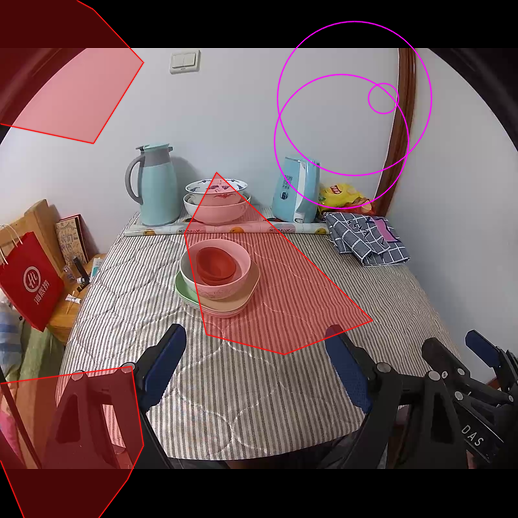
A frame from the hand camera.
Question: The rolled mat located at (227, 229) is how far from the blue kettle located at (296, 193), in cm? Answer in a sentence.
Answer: Measured in 3D, the distance from the blue kettle located at (296, 193) to the rolled mat located at (227, 229) is 22.0 cm.

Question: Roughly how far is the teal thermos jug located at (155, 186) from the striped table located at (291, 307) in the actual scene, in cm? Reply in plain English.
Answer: Straight-line distance, the teal thermos jug located at (155, 186) to the striped table located at (291, 307): 46.0 cm.

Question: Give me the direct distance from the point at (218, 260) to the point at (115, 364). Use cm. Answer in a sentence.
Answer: The distance of the point at (218, 260) from the point at (115, 364) is about 26.1 cm.

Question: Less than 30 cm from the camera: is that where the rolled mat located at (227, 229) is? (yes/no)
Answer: No

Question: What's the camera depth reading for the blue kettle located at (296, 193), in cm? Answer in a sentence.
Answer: From the viewpoint of this photo, the blue kettle located at (296, 193) is 52.3 cm away.

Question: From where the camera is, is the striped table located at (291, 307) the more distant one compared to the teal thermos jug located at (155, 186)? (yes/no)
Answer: No

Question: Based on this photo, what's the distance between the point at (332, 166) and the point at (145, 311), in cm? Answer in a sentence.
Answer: The distance separating the point at (332, 166) and the point at (145, 311) is roughly 73.5 cm.

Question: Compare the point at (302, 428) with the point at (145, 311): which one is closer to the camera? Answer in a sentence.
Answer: Depth-wise, of the point at (302, 428) and the point at (145, 311), the nearer is the point at (302, 428).

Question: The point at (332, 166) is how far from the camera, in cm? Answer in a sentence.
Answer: The point at (332, 166) appears at a camera distance of 62.0 cm.

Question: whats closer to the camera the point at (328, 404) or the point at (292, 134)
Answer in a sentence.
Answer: Comparing the point at (328, 404) and the point at (292, 134), the smaller distance from the camera belongs to the point at (328, 404).

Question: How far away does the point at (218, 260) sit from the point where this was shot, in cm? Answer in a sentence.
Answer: The point at (218, 260) lies at roughly 35.8 cm from the camera.

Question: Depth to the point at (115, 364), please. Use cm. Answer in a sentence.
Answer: From the look of it, the point at (115, 364) is 23.8 cm from the camera.

